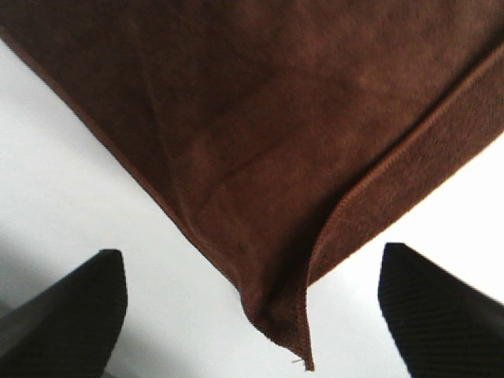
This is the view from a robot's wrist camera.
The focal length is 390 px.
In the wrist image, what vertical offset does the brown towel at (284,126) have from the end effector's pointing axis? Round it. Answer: Up 2 centimetres
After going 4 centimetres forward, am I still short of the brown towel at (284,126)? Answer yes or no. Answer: Yes
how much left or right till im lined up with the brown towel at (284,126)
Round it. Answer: Right 2 centimetres
